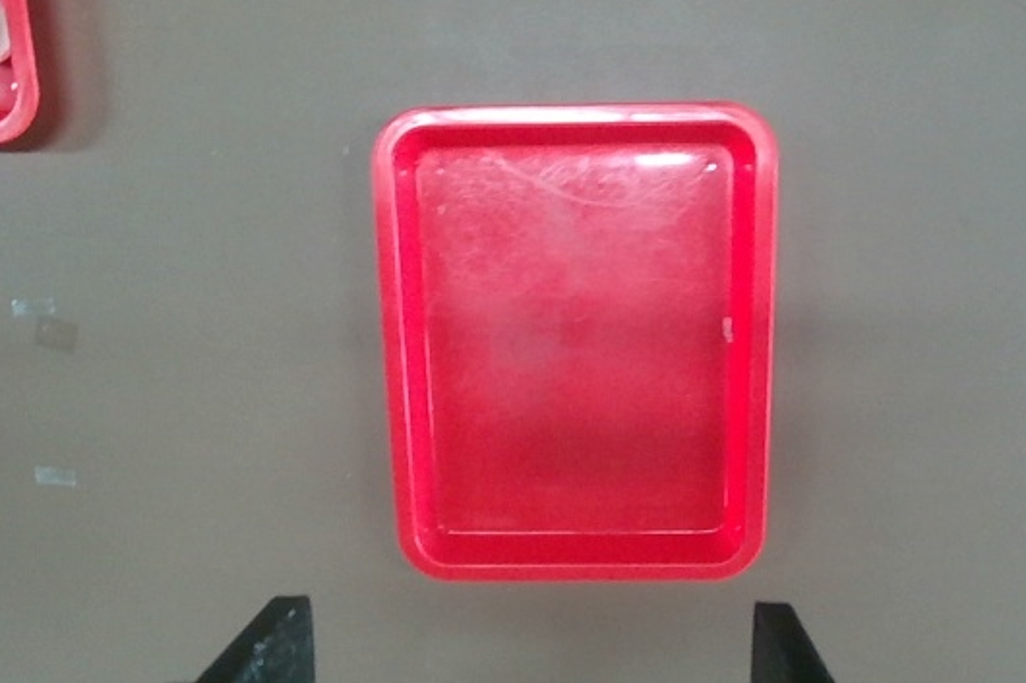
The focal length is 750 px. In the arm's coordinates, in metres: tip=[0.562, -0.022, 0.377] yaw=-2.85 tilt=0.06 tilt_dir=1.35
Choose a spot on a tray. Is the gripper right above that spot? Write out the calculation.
Tray: at (575, 120)
Where the gripper would land: (585, 338)
Error right in the image ≈ -0.003 m
Error up in the image ≈ 0.149 m
Image right, in the arm's axes = (cos(yaw), sin(yaw)) = (cos(-2.85), sin(-2.85)) = (-0.958, -0.287)
Image up, in the arm's axes = (-sin(yaw), cos(yaw)) = (0.287, -0.958)
Move = error right × image right + error up × image up = -0.003 × (-0.958, -0.287) + 0.149 × (0.287, -0.958) = (0.046, -0.142) m
Goal = tip + move = (0.562, -0.022) + (0.046, -0.142) = (0.608, -0.164) m
Distance to move = √(0.046² + (-0.142)²) = 0.149 m
Lined up (within 0.02 m)? 0.149 ≥ 0.02, so no
